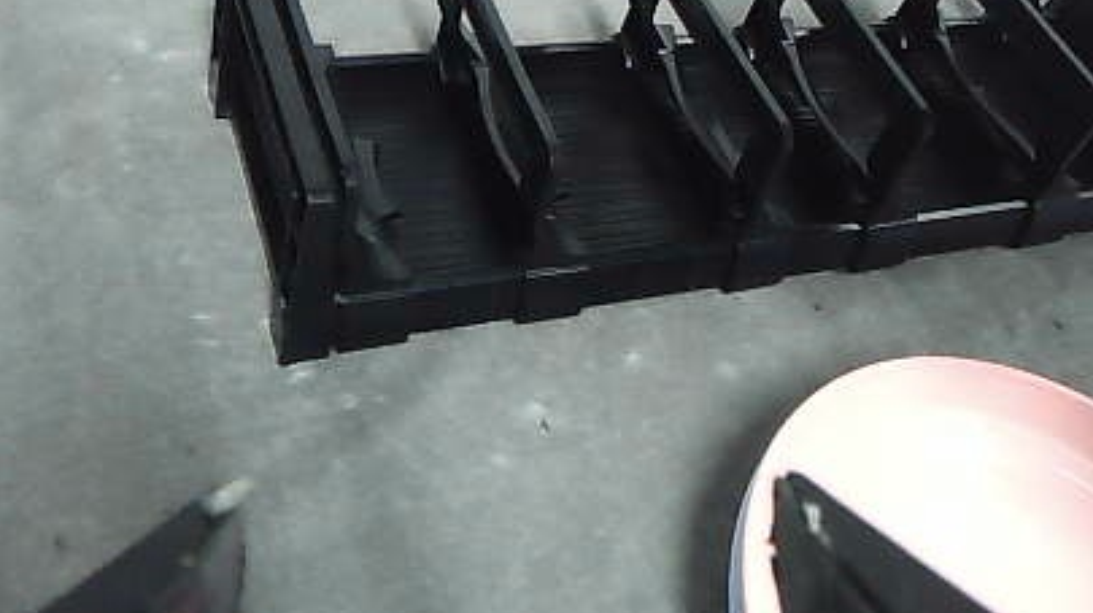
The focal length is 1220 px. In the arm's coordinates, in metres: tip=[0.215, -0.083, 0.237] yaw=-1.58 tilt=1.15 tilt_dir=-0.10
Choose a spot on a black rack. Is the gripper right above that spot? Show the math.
Black rack: pixel (481, 179)
Where the gripper would land: below the image
Gap right in the image: about 0.028 m
Gap up in the image: about 0.253 m
Image right, in the arm's axes = (cos(yaw), sin(yaw)) = (cos(-1.58), sin(-1.58)) = (-0.009, -1.000)
Image up, in the arm's axes = (-sin(yaw), cos(yaw)) = (1.000, -0.009)
Move = gap right * image right + gap up * image up = 0.028 * (-0.009, -1.000) + 0.253 * (1.000, -0.009) = (0.253, -0.030) m
New position = tip + move = (0.215, -0.083) + (0.253, -0.030) = (0.468, -0.113) m
Length of the move = sqrt(0.253^2 + (-0.030)^2) = 0.255 m
Lined up (within 0.02 m)? 0.255 >= 0.02, so no
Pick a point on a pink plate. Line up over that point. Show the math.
Pink plate: pixel (1010, 479)
Where the gripper would land: below the image
Gap right in the image: about 0.210 m
Gap up in the image: about 0.160 m
Image right, in the arm's axes = (cos(yaw), sin(yaw)) = (cos(-1.58), sin(-1.58)) = (-0.009, -1.000)
Image up, in the arm's axes = (-sin(yaw), cos(yaw)) = (1.000, -0.009)
Move = gap right * image right + gap up * image up = 0.210 * (-0.009, -1.000) + 0.160 * (1.000, -0.009) = (0.158, -0.211) m
New position = tip + move = (0.215, -0.083) + (0.158, -0.211) = (0.373, -0.294) m
Length of the move = sqrt(0.158^2 + (-0.211)^2) = 0.264 m
Lined up before the move (within 0.02 m)? 0.264 >= 0.02, so no
